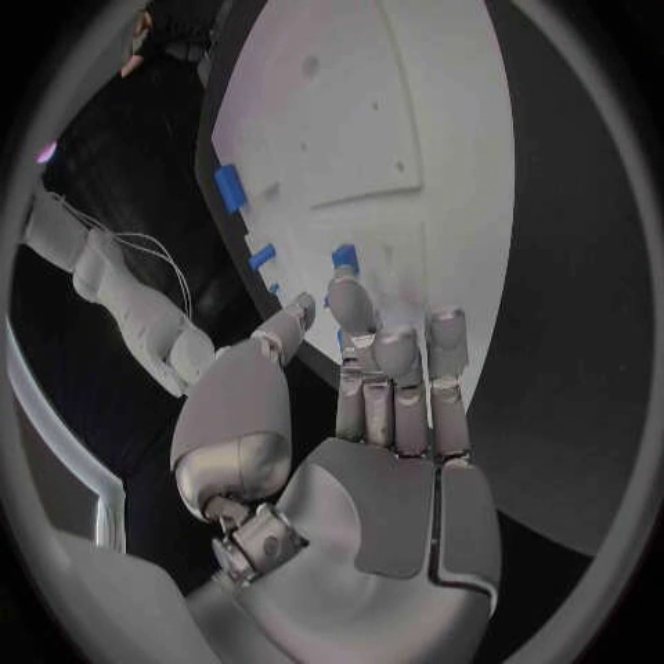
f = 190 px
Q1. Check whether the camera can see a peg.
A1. yes

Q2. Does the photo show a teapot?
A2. no

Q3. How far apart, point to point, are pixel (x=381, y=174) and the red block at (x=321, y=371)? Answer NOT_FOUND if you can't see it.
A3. NOT_FOUND

